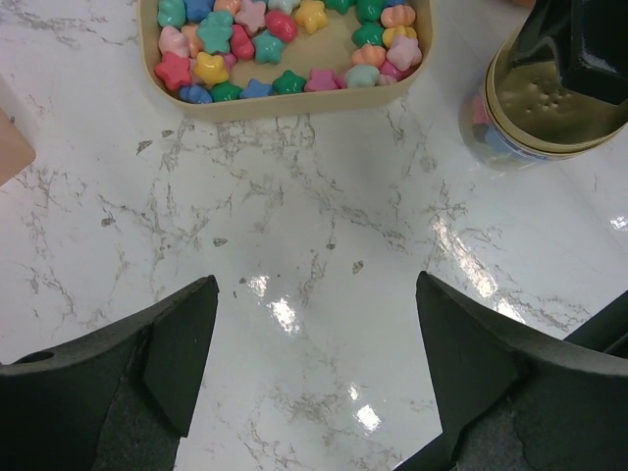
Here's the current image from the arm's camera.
**Is the candies located at [285, 39] more than 5 inches from where the picture was taken? Reply YES or NO.**
YES

**I need to know which is nearer the camera, the point at [606, 238] or the point at [498, 416].**
the point at [498, 416]

**How far into the scene is the tan tray located at [294, 106], counting from the camera?**
roughly 10.4 inches

**how far away is the table located at [294, 216] from the camera in this shot**
roughly 11.3 inches

**What is the distance between the camera and the point at [369, 304]?**
roughly 11.4 inches

